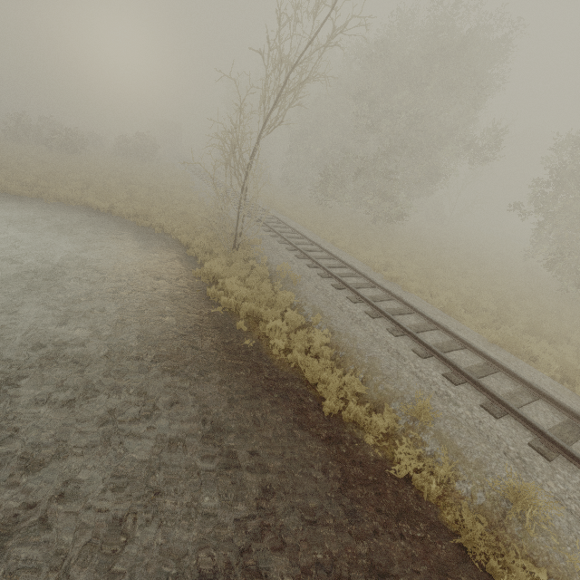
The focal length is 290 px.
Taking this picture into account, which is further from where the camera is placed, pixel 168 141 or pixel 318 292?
pixel 168 141

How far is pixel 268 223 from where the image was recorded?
1792cm

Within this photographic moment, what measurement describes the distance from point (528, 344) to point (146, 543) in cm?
1201

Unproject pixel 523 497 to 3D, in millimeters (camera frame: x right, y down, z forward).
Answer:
(3621, 3227, 4500)

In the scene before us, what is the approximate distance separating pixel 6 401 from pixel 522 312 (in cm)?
1783

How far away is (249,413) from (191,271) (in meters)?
7.01

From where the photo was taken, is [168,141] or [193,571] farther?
[168,141]

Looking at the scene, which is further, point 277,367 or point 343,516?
point 277,367

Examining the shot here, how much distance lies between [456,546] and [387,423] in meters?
2.01

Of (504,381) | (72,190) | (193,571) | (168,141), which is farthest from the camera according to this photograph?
(168,141)

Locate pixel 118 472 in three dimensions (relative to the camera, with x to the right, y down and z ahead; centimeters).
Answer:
(-269, 286, 455)

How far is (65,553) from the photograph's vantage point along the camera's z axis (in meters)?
3.62

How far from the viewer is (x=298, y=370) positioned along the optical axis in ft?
24.3

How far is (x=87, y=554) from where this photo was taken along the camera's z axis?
3656 millimetres

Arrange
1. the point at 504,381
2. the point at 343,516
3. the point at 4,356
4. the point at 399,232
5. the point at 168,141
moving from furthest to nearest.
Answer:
the point at 168,141, the point at 399,232, the point at 504,381, the point at 4,356, the point at 343,516

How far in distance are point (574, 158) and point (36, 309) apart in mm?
26138

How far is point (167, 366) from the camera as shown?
22.0ft

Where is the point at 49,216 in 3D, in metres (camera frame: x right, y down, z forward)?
(-11.49, -3.53, 13.84)

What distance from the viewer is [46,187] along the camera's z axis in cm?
1662

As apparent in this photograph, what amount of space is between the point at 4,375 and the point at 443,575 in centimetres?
831
